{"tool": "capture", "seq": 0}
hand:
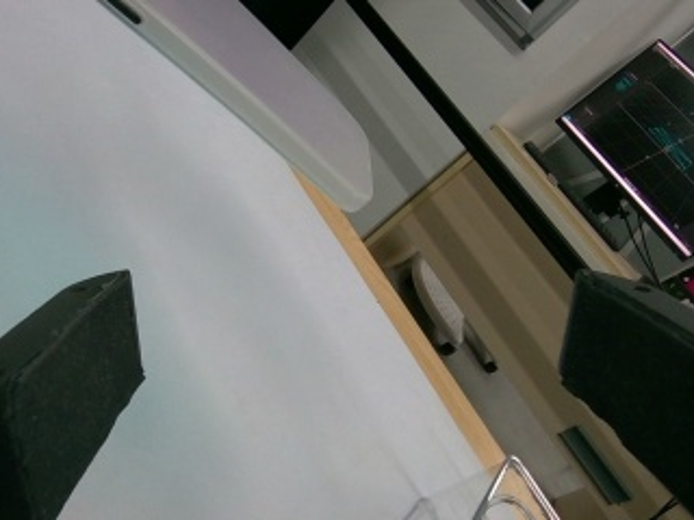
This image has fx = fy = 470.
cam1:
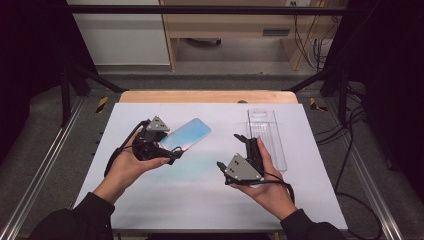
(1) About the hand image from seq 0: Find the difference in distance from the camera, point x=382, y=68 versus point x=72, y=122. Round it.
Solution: 122 centimeters
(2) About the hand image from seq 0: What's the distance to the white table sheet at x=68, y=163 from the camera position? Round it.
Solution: 28 centimeters
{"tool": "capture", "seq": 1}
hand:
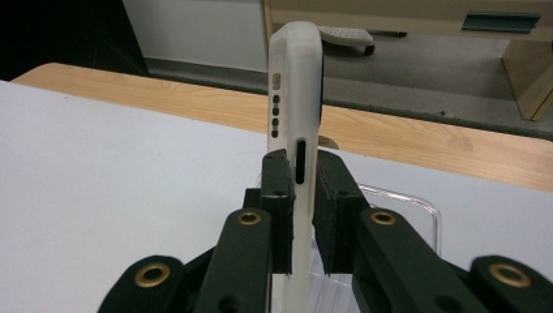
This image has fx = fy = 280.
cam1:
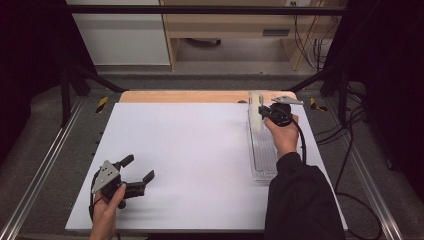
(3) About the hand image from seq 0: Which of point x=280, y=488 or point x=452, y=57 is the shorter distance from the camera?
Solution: point x=280, y=488
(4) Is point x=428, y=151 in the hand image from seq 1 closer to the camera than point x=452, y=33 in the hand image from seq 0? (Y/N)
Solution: Y
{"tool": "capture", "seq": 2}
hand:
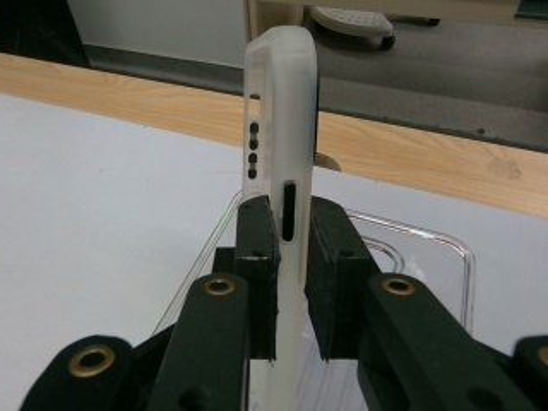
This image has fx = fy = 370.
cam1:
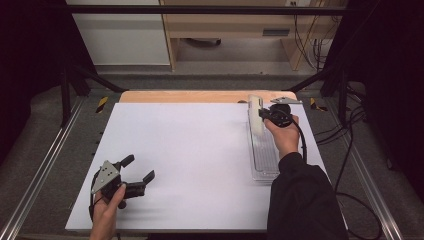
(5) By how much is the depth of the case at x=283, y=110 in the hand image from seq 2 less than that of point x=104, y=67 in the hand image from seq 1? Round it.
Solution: 127 centimeters
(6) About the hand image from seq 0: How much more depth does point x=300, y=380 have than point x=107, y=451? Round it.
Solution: 12 centimeters
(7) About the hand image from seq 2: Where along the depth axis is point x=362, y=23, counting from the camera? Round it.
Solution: 158 centimeters
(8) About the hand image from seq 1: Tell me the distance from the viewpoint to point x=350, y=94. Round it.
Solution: 142 centimeters
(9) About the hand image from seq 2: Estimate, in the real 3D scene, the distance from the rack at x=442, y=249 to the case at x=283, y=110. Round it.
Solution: 19 centimeters
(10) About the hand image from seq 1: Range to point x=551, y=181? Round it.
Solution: 26 centimeters
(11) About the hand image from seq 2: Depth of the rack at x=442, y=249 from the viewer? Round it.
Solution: 23 centimeters
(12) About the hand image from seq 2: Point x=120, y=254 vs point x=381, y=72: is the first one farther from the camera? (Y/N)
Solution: N
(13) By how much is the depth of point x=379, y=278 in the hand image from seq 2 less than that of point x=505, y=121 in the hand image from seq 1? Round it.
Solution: 113 centimeters
